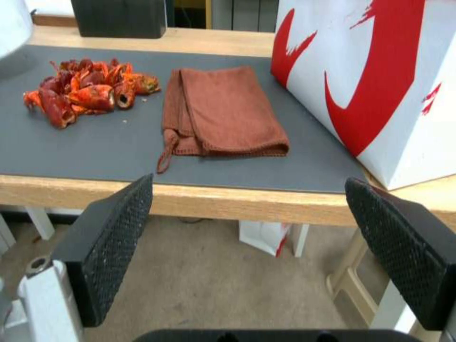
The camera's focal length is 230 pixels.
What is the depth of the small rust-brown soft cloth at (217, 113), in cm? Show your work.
Physical size ≈ 15.3 cm
Edges: (162, 122), (271, 106)
Size in the image = sqrt((271 - 162)^2 + (122 - 106)^2) = 110 px
Distance from the camera = focal length * physical size / size in the image = 230 * 15.3 / 110 = 32.0 cm
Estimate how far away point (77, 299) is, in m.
0.072
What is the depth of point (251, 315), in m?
0.927
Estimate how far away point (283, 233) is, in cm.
104.6
